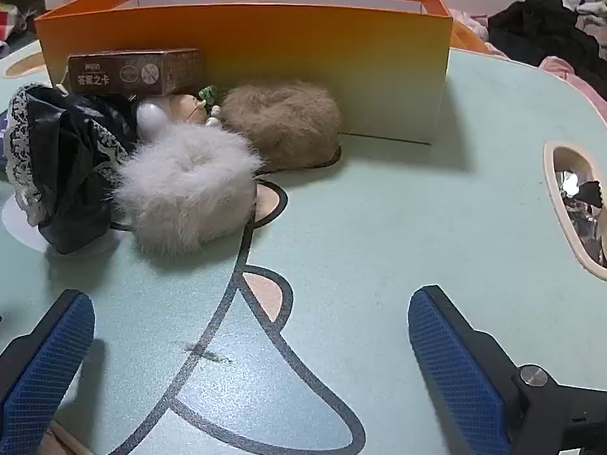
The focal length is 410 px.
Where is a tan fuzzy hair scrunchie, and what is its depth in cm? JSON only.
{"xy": [291, 121], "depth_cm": 17.5}
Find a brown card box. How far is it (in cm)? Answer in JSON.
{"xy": [128, 71], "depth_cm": 18.8}
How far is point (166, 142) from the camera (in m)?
0.16
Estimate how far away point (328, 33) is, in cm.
18.4
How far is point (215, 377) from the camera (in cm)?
10.8
